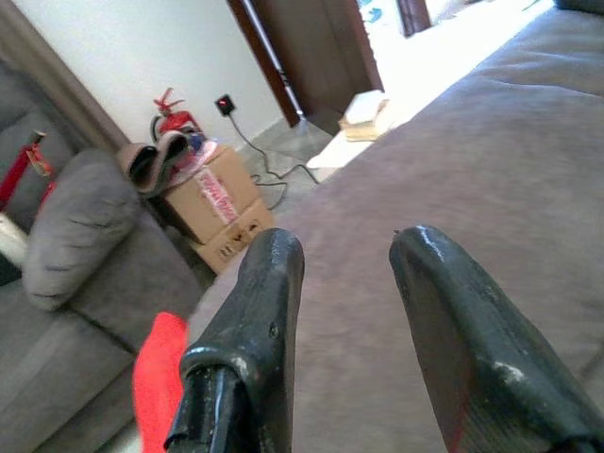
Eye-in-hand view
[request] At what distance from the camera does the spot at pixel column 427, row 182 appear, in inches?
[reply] About 13 in from the camera.
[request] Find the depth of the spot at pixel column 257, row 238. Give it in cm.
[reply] Roughly 10 cm from the viewpoint.
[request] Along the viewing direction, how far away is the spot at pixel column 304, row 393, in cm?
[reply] Roughly 26 cm.
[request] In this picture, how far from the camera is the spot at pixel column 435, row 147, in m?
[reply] 0.37 m.
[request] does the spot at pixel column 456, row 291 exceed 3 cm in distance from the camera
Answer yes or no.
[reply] yes
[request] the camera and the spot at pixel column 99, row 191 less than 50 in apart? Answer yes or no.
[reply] yes
